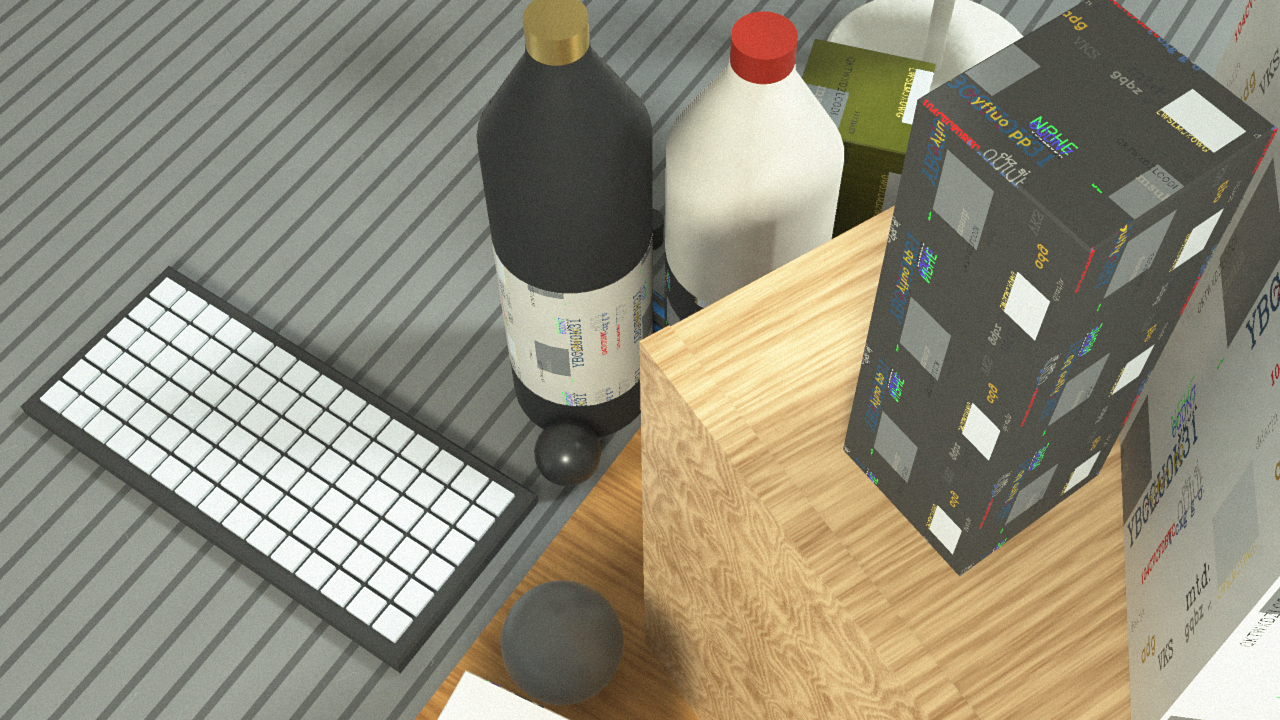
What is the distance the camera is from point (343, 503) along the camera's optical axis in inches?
34.53

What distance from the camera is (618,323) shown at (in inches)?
32.49

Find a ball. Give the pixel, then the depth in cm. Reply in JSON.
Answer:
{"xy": [567, 453], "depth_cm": 87.1}

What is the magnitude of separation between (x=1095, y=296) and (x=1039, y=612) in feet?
0.544

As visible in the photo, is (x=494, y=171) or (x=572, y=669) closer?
(x=494, y=171)

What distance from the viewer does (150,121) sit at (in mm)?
1063

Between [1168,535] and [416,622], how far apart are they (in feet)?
1.552

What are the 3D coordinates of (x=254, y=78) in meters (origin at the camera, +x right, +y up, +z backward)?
(-0.280, 0.205, -1.085)

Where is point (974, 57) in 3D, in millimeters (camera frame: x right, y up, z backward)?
(240, 217, -1070)

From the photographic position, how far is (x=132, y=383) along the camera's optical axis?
924mm

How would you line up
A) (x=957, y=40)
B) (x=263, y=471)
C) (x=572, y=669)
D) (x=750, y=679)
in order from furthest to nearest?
(x=957, y=40), (x=263, y=471), (x=572, y=669), (x=750, y=679)

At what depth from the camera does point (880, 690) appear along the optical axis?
1.752 feet

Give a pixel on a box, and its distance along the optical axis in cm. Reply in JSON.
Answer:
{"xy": [1040, 269], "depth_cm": 39.2}

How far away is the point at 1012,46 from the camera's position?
0.408 m

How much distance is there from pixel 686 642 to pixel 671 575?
56 mm

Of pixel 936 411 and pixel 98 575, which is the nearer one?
pixel 936 411

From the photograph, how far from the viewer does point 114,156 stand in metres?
1.046

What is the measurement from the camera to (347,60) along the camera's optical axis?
1.094 m

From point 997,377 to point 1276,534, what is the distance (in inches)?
3.52
